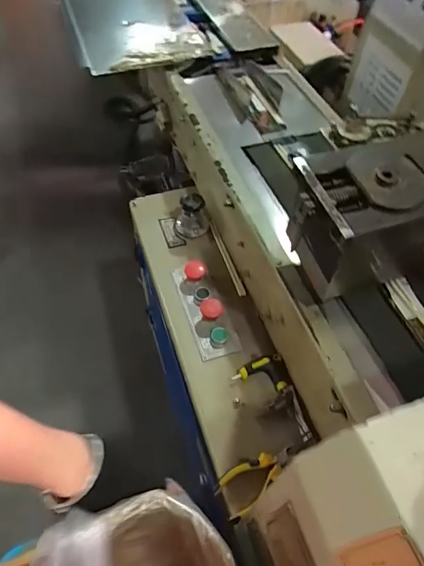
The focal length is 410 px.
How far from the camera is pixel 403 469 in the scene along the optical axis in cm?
21.0

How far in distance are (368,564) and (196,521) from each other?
0.210m

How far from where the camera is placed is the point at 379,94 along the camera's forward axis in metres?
0.946

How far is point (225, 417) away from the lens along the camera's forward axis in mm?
628

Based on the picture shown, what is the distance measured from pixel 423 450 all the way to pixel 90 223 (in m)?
1.950

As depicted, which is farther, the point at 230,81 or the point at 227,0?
the point at 227,0

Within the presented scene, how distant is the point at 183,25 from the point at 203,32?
0.064 m

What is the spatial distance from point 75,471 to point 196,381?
0.311m

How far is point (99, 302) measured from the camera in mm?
2097

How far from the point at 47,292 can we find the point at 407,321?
194.1 centimetres

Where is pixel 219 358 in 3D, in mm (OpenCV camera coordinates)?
(13, 126, 684)

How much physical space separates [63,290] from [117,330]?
0.364 meters

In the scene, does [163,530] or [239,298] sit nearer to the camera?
[163,530]

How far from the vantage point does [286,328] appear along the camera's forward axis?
60.9 centimetres

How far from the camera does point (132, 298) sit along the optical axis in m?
2.036

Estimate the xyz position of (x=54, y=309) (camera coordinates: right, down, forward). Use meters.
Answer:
(-0.831, 0.141, 2.147)

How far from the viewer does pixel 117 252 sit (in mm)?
1986

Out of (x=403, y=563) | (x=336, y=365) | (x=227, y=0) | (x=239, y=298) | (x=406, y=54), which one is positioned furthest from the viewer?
(x=227, y=0)

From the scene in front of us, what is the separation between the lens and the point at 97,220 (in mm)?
1973

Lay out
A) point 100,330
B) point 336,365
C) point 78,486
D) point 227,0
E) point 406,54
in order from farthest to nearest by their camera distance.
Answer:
point 100,330 > point 227,0 > point 406,54 > point 336,365 > point 78,486

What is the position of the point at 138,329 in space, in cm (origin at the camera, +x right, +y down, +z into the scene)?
(-36.1, 23.0, 201.9)

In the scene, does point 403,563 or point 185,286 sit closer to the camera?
point 403,563

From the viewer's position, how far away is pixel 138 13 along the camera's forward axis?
1.682 m
